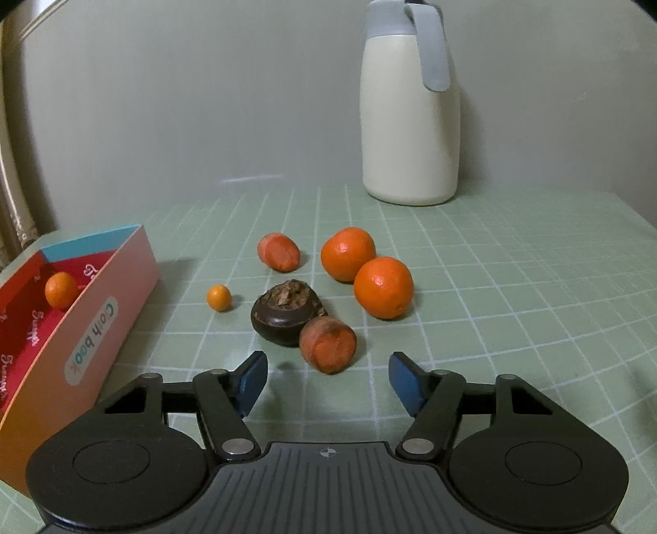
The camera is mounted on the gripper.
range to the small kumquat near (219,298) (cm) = 21.2
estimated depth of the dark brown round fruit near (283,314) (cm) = 17.8
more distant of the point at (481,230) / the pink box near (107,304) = point at (481,230)
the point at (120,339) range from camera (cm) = 19.1
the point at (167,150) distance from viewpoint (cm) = 44.2
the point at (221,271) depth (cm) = 26.9
